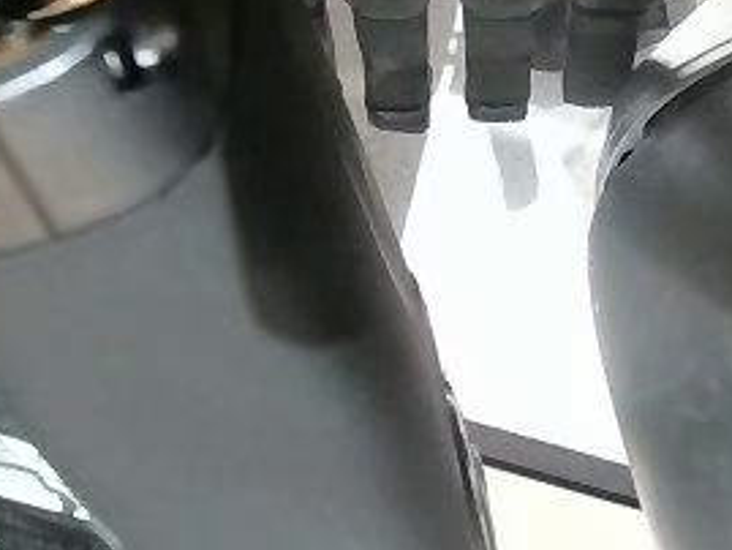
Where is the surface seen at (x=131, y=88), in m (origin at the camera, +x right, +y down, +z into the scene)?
(-0.012, -0.010, 0.046)

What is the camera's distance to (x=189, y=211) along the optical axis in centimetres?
5.1

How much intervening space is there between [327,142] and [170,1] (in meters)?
0.016

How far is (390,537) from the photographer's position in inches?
3.09

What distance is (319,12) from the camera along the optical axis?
10.7 centimetres

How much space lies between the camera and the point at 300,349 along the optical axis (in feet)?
0.199

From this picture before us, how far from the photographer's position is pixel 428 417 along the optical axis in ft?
0.246

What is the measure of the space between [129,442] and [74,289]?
0.049 feet

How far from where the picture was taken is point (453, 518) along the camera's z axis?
8.4 centimetres

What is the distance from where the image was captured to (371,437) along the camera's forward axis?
0.227 feet

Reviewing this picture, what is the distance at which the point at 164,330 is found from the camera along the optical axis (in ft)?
0.184

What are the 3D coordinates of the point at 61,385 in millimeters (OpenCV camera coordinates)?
(-21, 7, 58)

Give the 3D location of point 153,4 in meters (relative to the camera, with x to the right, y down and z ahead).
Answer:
(-0.011, -0.015, 0.046)

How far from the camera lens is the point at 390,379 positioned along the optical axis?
0.224 feet
